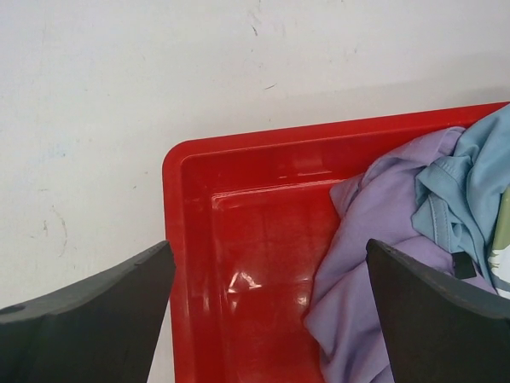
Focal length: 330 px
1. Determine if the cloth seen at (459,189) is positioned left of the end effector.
no
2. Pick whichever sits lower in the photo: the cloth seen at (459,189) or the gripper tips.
the gripper tips
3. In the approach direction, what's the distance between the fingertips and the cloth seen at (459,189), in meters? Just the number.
0.087
